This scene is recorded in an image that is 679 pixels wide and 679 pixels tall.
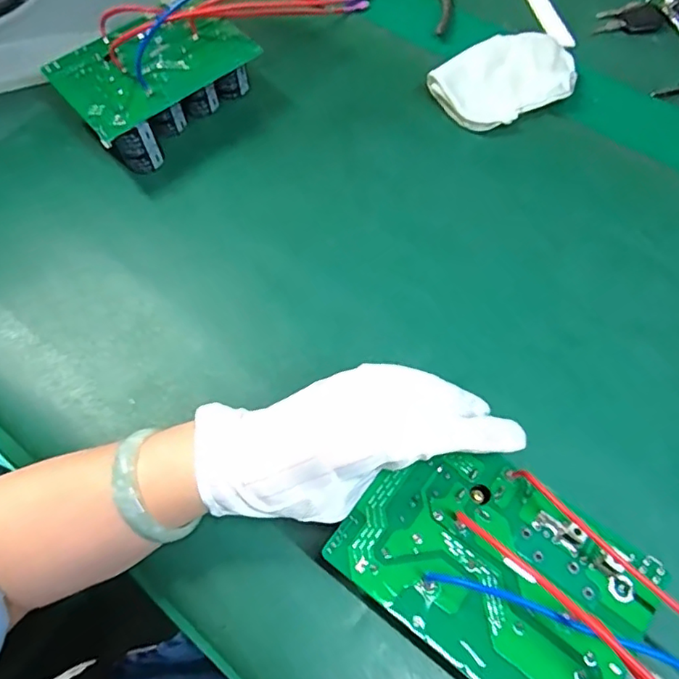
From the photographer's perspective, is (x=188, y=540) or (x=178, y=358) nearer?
(x=188, y=540)

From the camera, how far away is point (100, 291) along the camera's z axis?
1.485 feet

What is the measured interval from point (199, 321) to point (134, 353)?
54mm

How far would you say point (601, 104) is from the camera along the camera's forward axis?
52.9cm

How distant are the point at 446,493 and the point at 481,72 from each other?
0.398m

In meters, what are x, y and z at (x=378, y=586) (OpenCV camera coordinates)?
(0.021, 0.135, 0.307)

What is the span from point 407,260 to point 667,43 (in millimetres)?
375

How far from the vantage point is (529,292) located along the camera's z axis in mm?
444

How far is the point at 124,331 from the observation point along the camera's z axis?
1.433 ft

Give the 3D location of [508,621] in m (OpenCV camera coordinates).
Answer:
(0.090, 0.150, 0.298)

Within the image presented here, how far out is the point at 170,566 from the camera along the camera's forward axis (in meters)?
0.361

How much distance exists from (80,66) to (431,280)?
1.138 ft

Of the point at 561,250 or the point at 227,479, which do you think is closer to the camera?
the point at 227,479

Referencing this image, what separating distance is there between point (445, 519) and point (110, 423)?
0.243 metres

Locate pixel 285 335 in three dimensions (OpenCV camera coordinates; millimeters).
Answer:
(-42, -3, 441)

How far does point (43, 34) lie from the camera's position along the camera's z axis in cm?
55.1

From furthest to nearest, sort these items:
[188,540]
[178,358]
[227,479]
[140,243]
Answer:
[140,243]
[178,358]
[188,540]
[227,479]

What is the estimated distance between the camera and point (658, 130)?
1.713 ft

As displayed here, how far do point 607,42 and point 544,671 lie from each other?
0.576m

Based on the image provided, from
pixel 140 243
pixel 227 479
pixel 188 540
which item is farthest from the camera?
pixel 140 243

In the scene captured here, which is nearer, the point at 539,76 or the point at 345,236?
the point at 345,236

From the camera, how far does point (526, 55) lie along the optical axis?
1.725 feet

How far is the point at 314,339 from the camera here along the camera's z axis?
44.0 centimetres
